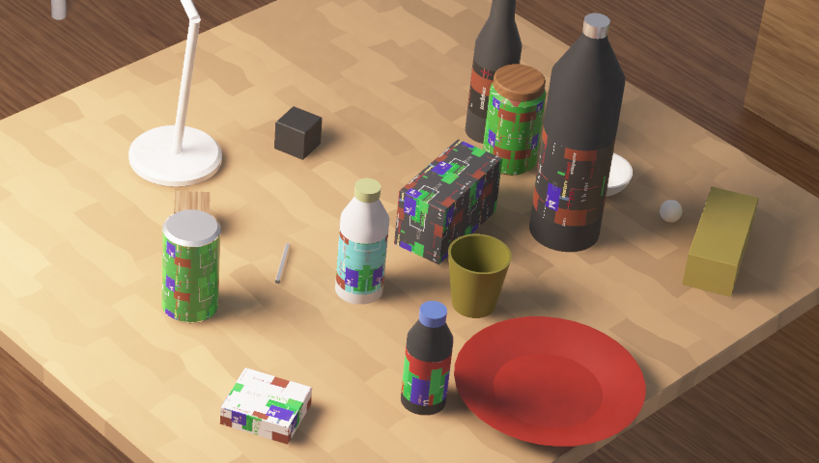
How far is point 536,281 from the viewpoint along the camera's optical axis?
8.868 ft

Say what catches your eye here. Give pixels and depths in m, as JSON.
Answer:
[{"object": "box", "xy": [447, 201], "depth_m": 2.675}, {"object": "jar", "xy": [515, 117], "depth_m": 2.803}]

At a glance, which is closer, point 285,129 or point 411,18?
point 285,129

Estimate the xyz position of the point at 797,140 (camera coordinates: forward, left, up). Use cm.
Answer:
(424.7, -73.5, 17.3)

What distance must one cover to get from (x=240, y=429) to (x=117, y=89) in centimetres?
66.5

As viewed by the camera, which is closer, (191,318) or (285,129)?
(191,318)

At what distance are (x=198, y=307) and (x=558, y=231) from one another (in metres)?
0.462

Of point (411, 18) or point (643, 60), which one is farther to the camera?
point (643, 60)

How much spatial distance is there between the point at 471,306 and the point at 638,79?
1822 mm

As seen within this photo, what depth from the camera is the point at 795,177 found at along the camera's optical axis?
163.43 inches

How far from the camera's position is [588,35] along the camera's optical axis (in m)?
2.592

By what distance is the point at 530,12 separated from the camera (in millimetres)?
4526

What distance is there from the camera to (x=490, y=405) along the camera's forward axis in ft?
8.229

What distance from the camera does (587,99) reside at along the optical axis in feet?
8.564

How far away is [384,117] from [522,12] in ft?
5.338

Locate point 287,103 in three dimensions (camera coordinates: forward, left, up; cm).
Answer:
(295.1, 16.1, 16.9)

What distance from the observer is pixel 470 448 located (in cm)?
246.6

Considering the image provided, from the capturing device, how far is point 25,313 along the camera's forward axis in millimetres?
2583
